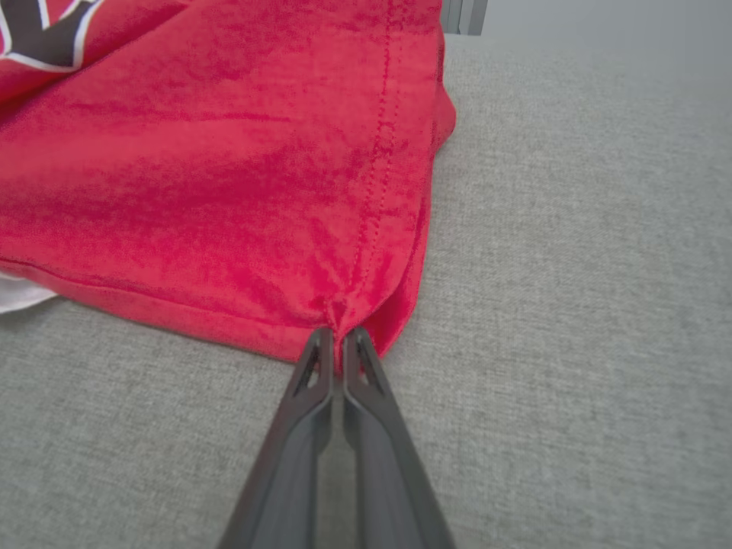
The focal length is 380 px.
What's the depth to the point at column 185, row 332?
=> Estimated at 110 mm.
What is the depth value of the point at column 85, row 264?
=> 116 mm or so.
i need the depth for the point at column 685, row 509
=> I'd say 82 mm.
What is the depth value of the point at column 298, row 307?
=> Looks like 109 mm.
